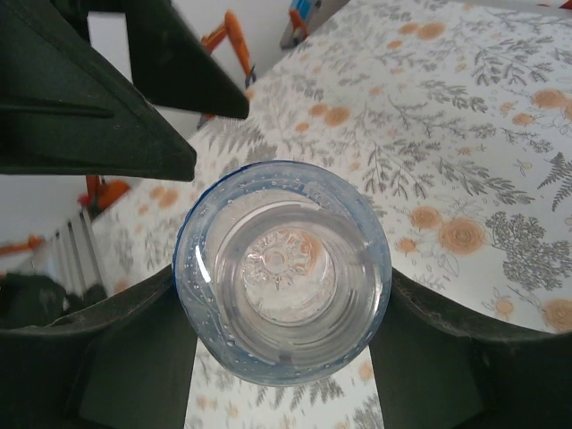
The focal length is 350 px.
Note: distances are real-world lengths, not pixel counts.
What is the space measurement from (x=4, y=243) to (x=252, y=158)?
1.648 feet

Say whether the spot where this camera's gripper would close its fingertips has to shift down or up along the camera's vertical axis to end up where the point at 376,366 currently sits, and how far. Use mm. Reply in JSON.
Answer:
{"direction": "down", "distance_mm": 33}

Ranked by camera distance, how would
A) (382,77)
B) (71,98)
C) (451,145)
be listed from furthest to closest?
(382,77)
(451,145)
(71,98)

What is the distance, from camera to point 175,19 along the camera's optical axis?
201mm

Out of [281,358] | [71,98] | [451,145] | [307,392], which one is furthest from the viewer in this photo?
[451,145]

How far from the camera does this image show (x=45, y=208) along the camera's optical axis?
656mm

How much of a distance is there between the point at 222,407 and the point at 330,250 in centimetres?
33.3

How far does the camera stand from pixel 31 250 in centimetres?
68.2

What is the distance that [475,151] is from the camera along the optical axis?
39.8cm

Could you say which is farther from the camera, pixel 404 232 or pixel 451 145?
pixel 451 145

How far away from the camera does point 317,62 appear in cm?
62.9

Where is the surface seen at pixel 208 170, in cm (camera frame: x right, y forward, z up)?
(-13.2, 58.9, 7.2)

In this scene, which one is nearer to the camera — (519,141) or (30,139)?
(30,139)

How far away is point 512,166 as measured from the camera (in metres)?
0.37

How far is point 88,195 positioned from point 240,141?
338 mm

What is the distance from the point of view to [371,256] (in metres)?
0.10

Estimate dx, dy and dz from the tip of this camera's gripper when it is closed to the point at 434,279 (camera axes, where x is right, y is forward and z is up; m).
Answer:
(0.145, 0.192, -0.045)

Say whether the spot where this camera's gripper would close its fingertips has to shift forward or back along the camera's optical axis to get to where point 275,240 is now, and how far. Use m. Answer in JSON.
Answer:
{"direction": "back", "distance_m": 0.050}

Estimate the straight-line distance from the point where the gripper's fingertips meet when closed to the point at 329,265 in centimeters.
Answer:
5.3

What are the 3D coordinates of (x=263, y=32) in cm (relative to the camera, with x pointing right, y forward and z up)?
(-5.0, 70.5, 36.4)

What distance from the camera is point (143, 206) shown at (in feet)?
2.00

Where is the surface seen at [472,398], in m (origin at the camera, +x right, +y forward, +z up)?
(0.033, 0.062, -0.033)

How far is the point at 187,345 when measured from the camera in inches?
4.59

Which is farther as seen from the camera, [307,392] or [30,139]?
[307,392]

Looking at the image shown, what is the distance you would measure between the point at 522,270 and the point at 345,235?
0.969ft

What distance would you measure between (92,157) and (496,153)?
1.308 feet
